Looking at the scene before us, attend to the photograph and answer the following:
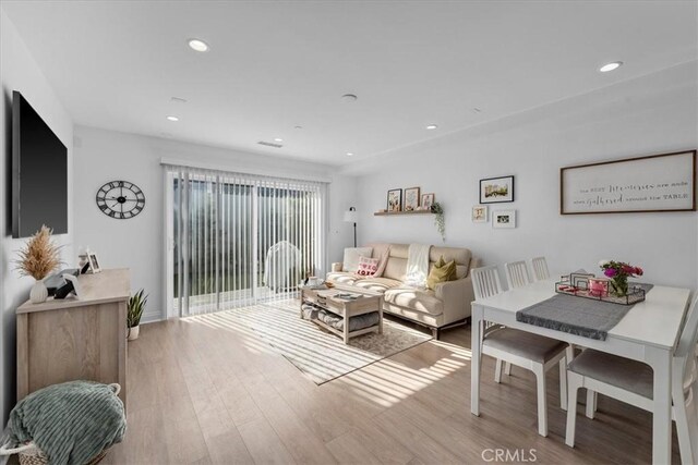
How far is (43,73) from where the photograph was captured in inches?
92.2

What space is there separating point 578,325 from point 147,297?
186 inches

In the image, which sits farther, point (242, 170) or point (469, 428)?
point (242, 170)

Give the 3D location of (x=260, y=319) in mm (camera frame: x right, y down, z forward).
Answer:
(-1256, 1233, 4152)

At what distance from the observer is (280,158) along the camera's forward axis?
205 inches

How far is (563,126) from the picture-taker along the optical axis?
324 centimetres

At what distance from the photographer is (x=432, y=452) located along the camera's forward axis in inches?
67.6

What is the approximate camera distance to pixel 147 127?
366cm

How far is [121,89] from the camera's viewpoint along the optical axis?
264cm

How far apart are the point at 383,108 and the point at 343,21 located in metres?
1.37

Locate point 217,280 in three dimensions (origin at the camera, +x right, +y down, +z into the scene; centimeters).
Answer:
(-203, 74, 453)

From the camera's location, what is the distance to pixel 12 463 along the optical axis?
1615mm

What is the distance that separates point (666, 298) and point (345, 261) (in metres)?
4.24

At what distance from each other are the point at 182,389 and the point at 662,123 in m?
4.86

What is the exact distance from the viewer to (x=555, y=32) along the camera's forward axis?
187cm

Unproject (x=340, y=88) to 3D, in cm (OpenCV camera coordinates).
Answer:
(-7, -129, 263)

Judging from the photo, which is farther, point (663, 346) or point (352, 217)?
point (352, 217)

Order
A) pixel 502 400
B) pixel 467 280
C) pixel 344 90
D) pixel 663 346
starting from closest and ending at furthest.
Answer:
pixel 663 346 → pixel 502 400 → pixel 344 90 → pixel 467 280

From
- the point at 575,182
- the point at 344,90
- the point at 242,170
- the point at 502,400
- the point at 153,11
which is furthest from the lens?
the point at 242,170

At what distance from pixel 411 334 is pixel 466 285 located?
969mm

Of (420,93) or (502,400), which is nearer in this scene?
(502,400)

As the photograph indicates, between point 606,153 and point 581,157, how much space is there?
8.4 inches

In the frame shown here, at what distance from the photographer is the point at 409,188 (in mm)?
5246
